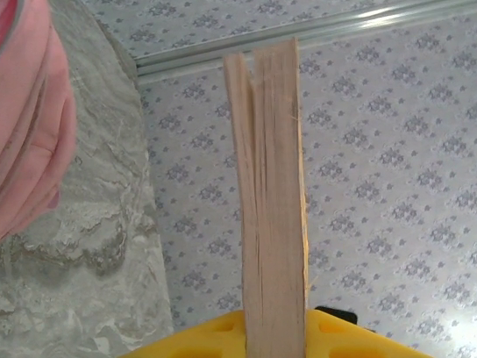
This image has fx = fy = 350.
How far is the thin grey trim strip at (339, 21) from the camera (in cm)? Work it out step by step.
Actual size ≈ 4.4 cm
Edges: (338, 14), (342, 35)
Apparent size = √((342 − 338)² + (35 − 14)²) = 21 px
Depth = focal length × actual size ÷ apparent size = 350 × 4.4 ÷ 21 = 73.3 cm
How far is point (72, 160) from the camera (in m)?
0.431
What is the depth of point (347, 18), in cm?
73.3
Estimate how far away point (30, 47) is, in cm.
23.3
